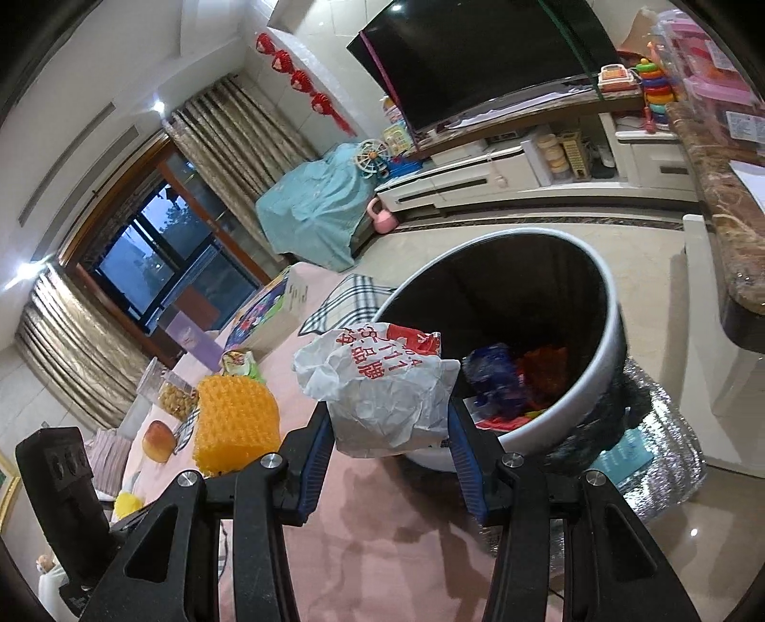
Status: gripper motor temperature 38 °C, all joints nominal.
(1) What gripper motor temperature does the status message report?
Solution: The reported gripper motor temperature is 38 °C.
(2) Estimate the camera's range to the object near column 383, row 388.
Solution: 9.6 centimetres.
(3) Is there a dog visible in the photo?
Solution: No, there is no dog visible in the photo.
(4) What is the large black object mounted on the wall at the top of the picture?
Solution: A flat-screen television.
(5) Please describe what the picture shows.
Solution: The picture shows a tilted view of a living room in which a black two-fingered gripper holds a crumpled white and red wrapper in front of an open, lined container, with various items on a pink-covered surface and furniture behind.
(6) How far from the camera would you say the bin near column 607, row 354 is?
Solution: 11.1 centimetres.
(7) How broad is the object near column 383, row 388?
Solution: 5.3 centimetres.
